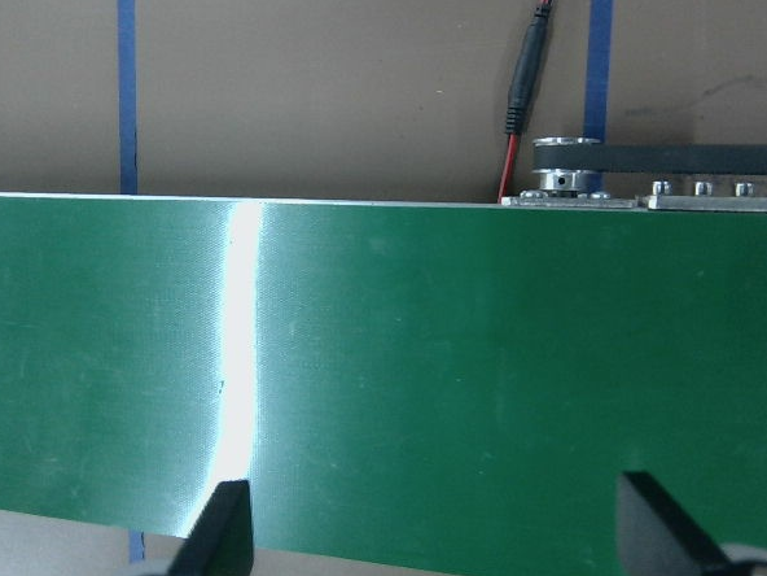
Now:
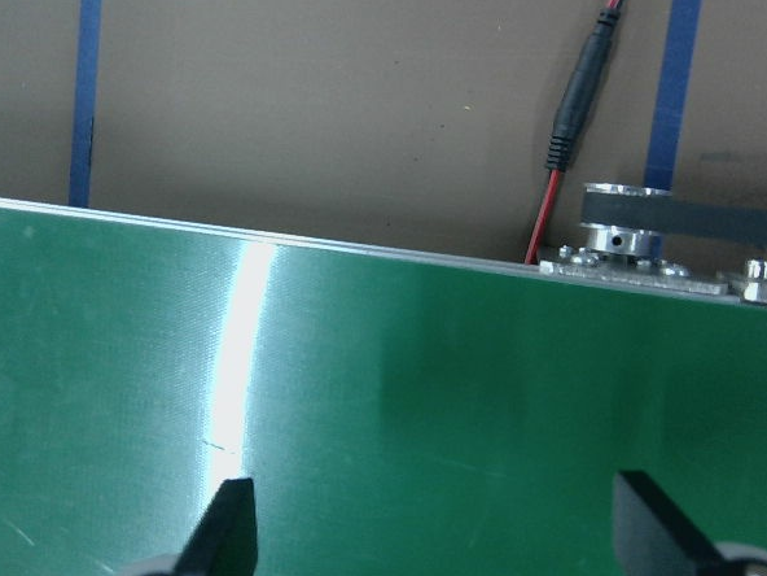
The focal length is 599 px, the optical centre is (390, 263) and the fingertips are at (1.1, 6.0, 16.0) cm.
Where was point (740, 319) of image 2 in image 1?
[648, 224]
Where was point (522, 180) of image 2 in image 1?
[488, 145]
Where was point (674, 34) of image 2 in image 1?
[595, 19]
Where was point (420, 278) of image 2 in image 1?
[392, 220]
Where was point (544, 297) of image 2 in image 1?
[504, 224]
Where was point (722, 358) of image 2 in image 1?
[638, 254]
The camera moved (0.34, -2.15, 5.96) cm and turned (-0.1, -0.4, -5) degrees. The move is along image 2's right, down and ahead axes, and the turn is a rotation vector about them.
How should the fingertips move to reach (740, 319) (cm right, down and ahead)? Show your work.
Match in image 1: (648, 224)
Lens distortion: small
With the camera's turn undone = (648, 224) rotated by (0.1, 0.4, 5) degrees = (655, 246)
Shift in x = 655 - 740 = -85 px
Pixels from centre = 655 - 390 = 265 px
Depth = (focal length × move right - pixels from centre × move ahead) / shift = (599 × 0.34 - 265 × 5.96) / (-85) = (203.66 - 1579.4) / (-85) = -1375.74 / (-85) = 16.2 cm
Right of the camera = (x - centre x) × depth / focal length = (740 - 390) × 16.2 / 599 = 9.5 cm
Down from the camera = (y - centre y) × depth / focal length = (319 - 263) × 16.2 / 599 = 1.5 cm
Offset = (right, down, depth) - fingertips = (9.5, 1.5, 16.2) - (1.1, 6.0, 16.0) = (8.4, -4.5, 0.2) cm
Is that point where the fingertips would close? no
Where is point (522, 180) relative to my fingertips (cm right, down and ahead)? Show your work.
Match in image 1: (488, 145)
Lens distortion: small
With the camera's turn undone = (488, 145) rotated by (0.1, 0.4, 5) degrees = (502, 153)
Shift in y = 153 - 180 = -27 px
Pixels from centre = 153 - 263 = -110 px
Depth = (focal length × move down - pixels from centre × move ahead) / shift = (599 × (-2.15) - (-110) × 5.96) / (-27) = (-1287.85 - (-655.6)) / (-27) = -632.25 / (-27) = 23.4 cm
Right of the camera = (x - centre x) × depth / focal length = (522 - 390) × 23.4 / 599 = 5.2 cm
Down from the camera = (y - centre y) × depth / focal length = (180 - 263) × 23.4 / 599 = -3.2 cm
Offset = (right, down, depth) - fingertips = (5.2, -3.2, 23.4) - (1.1, 6.0, 16.0) = (4.1, -9.2, 7.4) cm
Is that point where the fingertips would close? no
